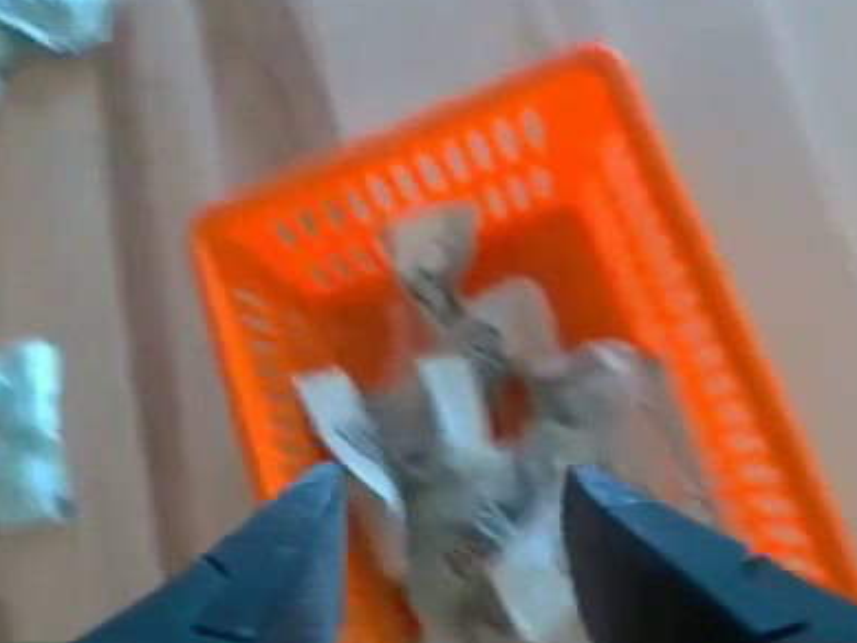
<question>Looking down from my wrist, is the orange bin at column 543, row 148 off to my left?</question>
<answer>no</answer>
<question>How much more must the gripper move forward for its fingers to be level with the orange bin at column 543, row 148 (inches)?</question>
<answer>4.0 inches forward.</answer>
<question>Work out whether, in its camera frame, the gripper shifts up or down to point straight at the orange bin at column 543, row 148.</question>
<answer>In the picture, up.</answer>
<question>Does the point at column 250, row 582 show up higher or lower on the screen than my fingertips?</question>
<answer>In the photo, the point at column 250, row 582 appears lower than the fingertips.</answer>
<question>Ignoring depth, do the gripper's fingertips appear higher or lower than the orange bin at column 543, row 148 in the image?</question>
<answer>In the image, the gripper's fingertips appear lower than the orange bin at column 543, row 148.</answer>
